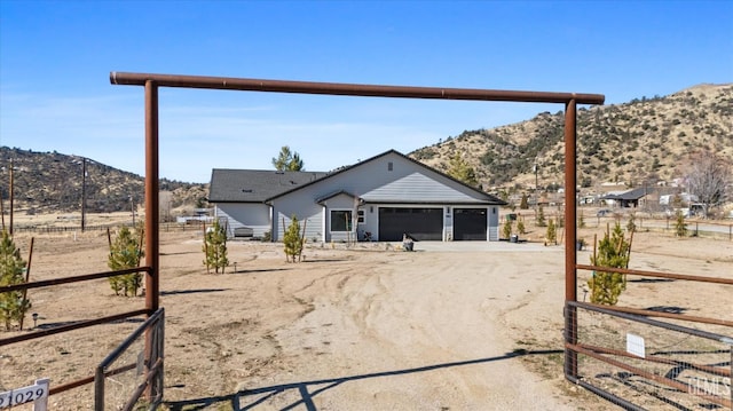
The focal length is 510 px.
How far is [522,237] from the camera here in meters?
40.0

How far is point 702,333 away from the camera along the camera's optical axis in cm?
529

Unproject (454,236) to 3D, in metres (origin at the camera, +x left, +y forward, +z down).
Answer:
(-6.19, 35.78, 2.19)

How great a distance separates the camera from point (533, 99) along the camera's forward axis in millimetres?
7207

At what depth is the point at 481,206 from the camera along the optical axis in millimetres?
36156

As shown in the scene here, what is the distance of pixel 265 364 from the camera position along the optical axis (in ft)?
25.5

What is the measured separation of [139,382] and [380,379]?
322cm

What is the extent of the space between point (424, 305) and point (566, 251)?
608 cm

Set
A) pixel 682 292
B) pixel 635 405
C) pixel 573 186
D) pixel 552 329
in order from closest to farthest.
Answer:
pixel 635 405 → pixel 573 186 → pixel 552 329 → pixel 682 292

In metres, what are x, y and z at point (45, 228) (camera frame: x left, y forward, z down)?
(34.71, 54.69, 2.47)

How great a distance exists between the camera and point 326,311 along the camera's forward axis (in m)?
12.0

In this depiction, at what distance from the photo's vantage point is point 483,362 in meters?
7.91

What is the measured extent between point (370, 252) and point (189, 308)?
16.6m

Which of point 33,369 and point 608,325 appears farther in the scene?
point 608,325

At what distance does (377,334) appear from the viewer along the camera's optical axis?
32.0 feet

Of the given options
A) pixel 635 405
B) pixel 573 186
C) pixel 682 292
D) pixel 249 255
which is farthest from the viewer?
pixel 249 255

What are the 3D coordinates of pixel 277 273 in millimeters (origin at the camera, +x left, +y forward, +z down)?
(3367, 19203, 2563)

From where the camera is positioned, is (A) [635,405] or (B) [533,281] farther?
(B) [533,281]

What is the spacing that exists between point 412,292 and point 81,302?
890cm

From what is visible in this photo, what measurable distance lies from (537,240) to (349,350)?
31.3 m

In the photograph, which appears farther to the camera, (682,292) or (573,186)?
(682,292)

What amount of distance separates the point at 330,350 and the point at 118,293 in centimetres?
853

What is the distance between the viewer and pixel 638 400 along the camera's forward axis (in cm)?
628
